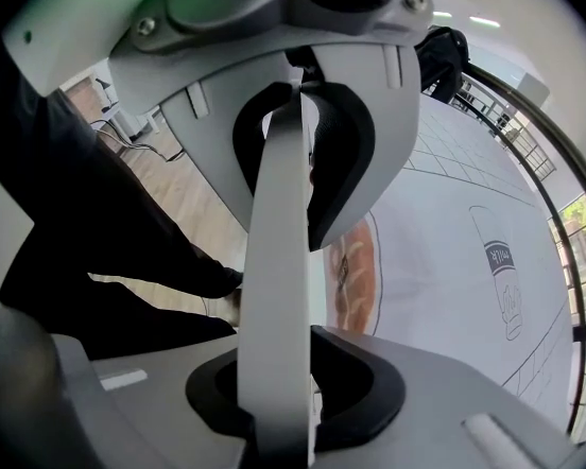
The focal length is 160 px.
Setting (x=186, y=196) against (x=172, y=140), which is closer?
(x=186, y=196)

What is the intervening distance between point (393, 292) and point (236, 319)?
2.895 feet

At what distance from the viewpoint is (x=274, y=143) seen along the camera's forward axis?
0.09m

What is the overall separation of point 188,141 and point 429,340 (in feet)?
0.67

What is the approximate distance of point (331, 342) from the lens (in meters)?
0.07

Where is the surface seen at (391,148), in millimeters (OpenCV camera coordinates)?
(40, -37, 56)

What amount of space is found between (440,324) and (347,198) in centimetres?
14.3

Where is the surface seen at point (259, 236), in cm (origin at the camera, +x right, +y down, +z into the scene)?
(-1.3, 0.1, 6.1)

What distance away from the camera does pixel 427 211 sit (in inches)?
5.93

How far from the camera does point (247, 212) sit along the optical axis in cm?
8.2

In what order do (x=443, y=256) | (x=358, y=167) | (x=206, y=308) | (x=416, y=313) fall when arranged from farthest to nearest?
(x=206, y=308) > (x=443, y=256) > (x=416, y=313) > (x=358, y=167)

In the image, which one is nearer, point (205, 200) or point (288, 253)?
point (288, 253)

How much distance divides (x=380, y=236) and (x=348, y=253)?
34mm

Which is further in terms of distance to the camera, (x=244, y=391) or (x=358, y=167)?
(x=358, y=167)

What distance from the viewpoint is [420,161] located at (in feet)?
0.62

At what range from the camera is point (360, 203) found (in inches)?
3.11

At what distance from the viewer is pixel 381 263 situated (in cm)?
12.7

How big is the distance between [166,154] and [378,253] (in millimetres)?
2200

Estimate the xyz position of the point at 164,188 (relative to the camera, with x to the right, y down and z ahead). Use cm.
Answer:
(-116.4, -43.3, 121.6)

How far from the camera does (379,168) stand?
0.06 meters

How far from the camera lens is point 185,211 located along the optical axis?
3.558ft

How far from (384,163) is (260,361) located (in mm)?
89

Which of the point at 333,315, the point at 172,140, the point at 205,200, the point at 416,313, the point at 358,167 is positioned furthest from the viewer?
the point at 172,140
